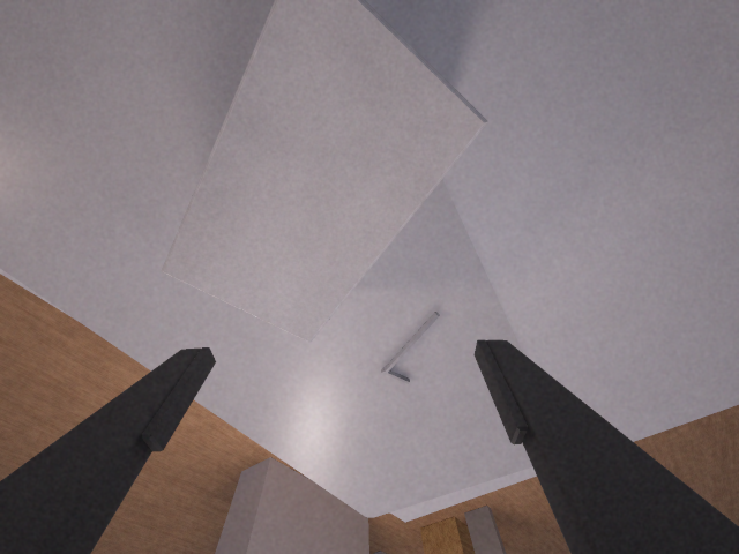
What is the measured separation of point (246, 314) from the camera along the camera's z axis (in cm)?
16.7

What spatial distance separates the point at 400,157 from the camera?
0.085m

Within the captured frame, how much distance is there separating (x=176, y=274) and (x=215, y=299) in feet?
0.209

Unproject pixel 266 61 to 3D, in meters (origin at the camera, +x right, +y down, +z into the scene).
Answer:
(-0.027, -0.055, 0.073)

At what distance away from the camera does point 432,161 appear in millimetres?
86

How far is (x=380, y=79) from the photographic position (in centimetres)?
7.6

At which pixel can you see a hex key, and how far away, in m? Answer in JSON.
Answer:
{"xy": [405, 350], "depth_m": 0.181}

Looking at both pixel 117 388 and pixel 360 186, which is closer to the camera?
pixel 360 186

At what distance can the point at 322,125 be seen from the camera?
0.080 m

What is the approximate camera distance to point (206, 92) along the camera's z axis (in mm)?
113

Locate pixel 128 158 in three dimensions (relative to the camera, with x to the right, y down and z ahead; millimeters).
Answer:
(-105, -52, 124)

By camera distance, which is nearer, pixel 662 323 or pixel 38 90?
pixel 38 90

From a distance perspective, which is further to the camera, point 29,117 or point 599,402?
point 599,402

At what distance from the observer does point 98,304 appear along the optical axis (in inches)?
6.30

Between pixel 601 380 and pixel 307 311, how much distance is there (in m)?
0.227

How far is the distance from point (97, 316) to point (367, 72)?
19.7 cm

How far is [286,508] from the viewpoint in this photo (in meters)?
1.368

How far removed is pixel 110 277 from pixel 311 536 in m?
1.786
